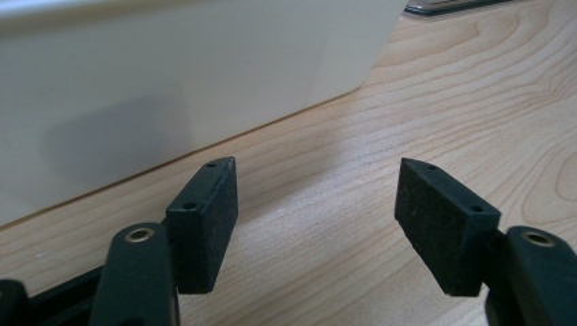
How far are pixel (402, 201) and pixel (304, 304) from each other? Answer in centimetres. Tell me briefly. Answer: A straight line from pixel (402, 201) to pixel (304, 304) would be 5.2 cm long.
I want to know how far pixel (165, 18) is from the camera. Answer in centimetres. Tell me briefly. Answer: The depth of pixel (165, 18) is 7.1 cm.
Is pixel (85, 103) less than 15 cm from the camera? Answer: yes
